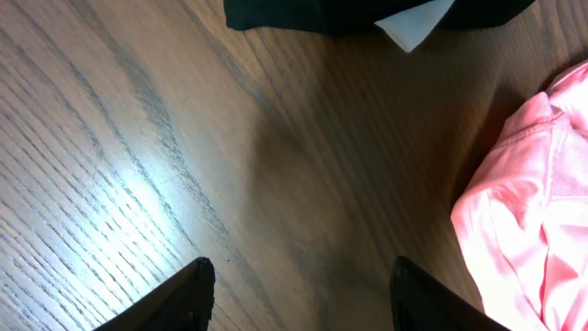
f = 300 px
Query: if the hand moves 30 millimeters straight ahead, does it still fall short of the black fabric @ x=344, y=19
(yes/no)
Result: yes
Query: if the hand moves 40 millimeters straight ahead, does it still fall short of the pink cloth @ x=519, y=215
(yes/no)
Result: yes
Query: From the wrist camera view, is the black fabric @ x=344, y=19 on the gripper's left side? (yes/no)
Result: no
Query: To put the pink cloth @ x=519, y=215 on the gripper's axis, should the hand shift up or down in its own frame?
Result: down
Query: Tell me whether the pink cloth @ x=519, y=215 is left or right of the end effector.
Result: right
